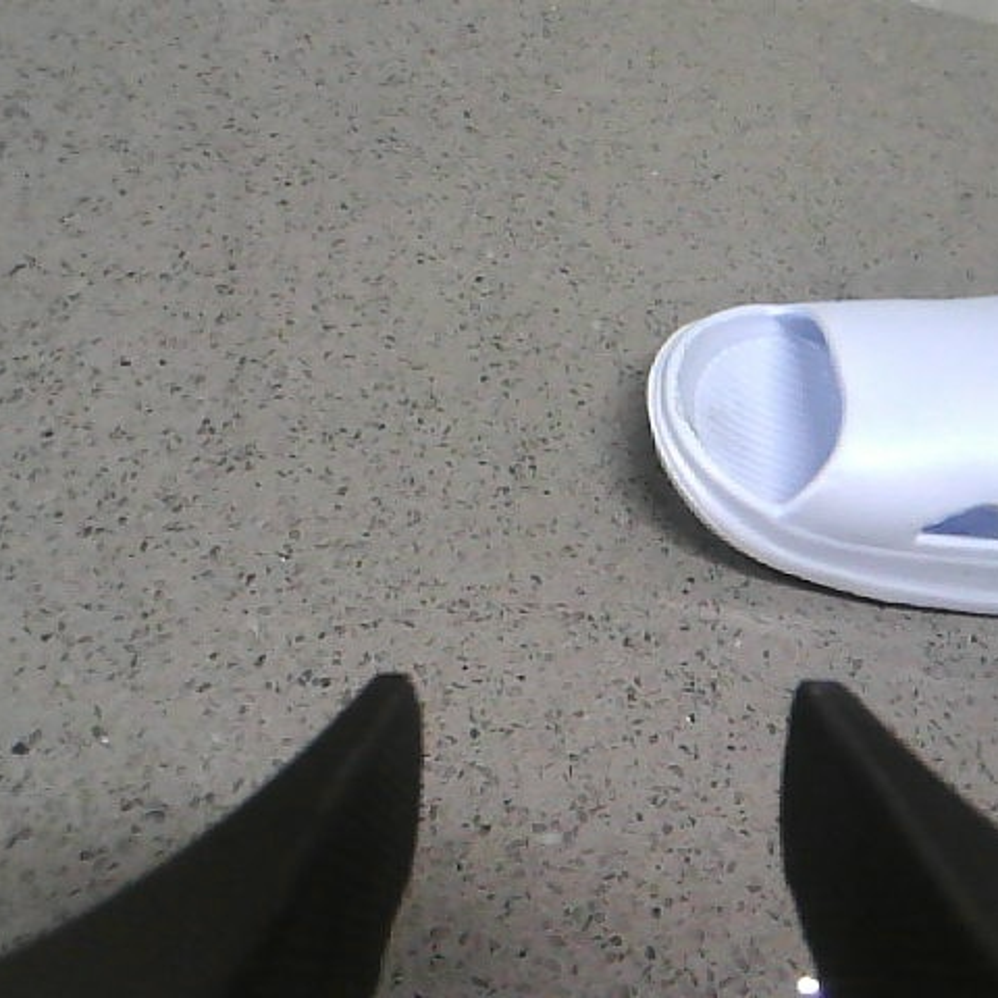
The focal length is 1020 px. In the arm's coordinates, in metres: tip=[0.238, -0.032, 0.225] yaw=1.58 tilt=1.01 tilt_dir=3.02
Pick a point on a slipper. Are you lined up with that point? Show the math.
Slipper: pixel (955, 456)
Going straight down, the gripper lands at: (470, 960)
Gap right in the picture ≈ 0.110 m
Gap up in the picture ≈ 0.119 m
Picture right, in the arm's axes = (cos(yaw), sin(yaw)) = (cos(1.58), sin(1.58)) = (-0.009, 1.000)
Picture up, in the arm's axes = (-sin(yaw), cos(yaw)) = (-1.000, -0.009)
Move = gap right * picture right + gap up * picture up = 0.110 * (-0.009, 1.000) + 0.119 * (-1.000, -0.009) = (-0.120, 0.109) m
Target = tip + move = (0.238, -0.032) + (-0.120, 0.109) = (0.118, 0.077) m
Distance to move = sqrt((-0.120)^2 + 0.109^2) = 0.162 m
Lined up (within 0.02 m)? 0.162 >= 0.02, so no
